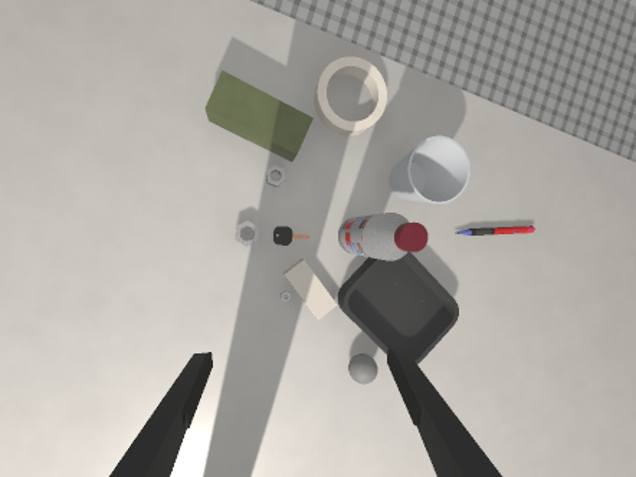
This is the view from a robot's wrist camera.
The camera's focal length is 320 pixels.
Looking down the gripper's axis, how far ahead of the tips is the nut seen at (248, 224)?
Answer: 31.2 centimeters
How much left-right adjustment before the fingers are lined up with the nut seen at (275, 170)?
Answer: 2.9 centimeters to the left
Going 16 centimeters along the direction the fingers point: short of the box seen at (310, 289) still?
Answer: yes
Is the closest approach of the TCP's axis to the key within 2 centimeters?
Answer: no
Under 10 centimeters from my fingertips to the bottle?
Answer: no
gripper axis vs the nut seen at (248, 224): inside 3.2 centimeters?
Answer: no
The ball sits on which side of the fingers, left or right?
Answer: right
